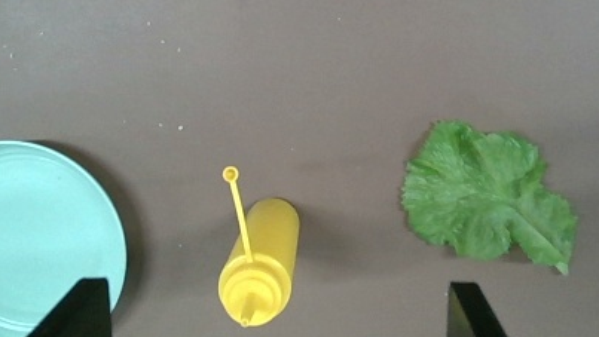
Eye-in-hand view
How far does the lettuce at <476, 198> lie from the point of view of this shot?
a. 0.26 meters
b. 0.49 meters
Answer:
b
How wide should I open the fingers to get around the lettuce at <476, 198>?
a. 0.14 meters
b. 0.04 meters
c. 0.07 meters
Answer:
a
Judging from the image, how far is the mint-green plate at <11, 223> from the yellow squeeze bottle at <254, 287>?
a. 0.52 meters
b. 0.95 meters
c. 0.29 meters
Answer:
c
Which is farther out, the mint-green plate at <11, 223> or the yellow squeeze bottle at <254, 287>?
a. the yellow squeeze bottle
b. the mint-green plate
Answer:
b
